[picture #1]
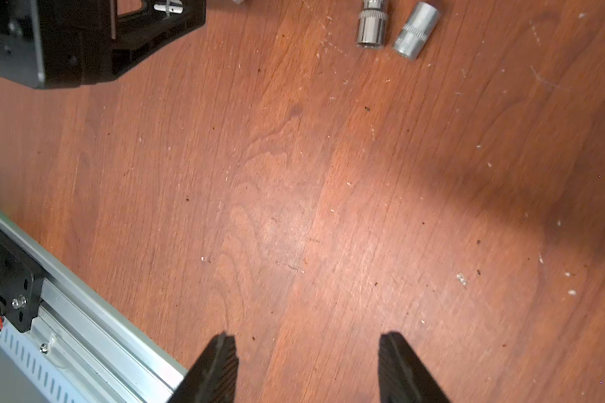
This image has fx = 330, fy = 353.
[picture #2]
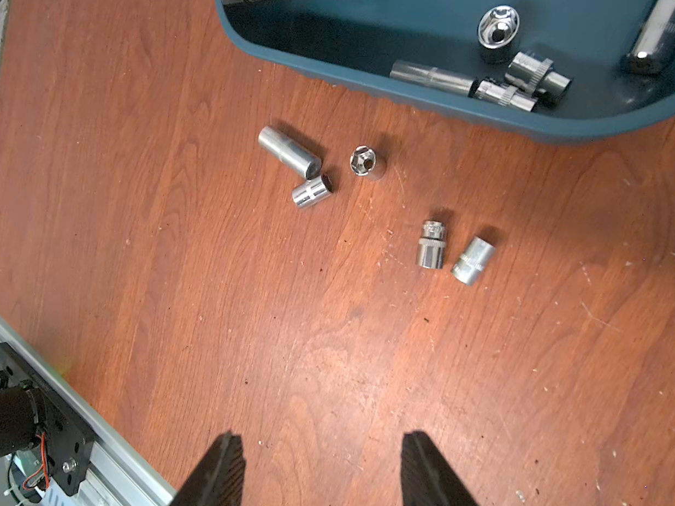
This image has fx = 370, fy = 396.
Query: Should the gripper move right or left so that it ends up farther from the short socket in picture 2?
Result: left
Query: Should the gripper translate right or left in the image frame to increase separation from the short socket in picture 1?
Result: left
